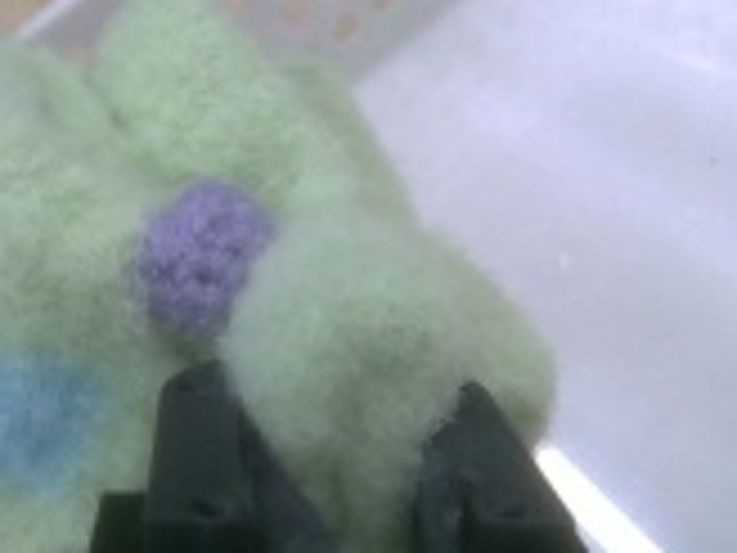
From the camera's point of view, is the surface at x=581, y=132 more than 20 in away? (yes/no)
no
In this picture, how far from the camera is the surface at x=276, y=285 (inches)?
3.5 in
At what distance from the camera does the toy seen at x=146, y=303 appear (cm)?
9.0 cm
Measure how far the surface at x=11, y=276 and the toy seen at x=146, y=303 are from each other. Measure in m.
0.013 m
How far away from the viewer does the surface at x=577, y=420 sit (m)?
0.239 m
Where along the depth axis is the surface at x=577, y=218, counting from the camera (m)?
0.273 m
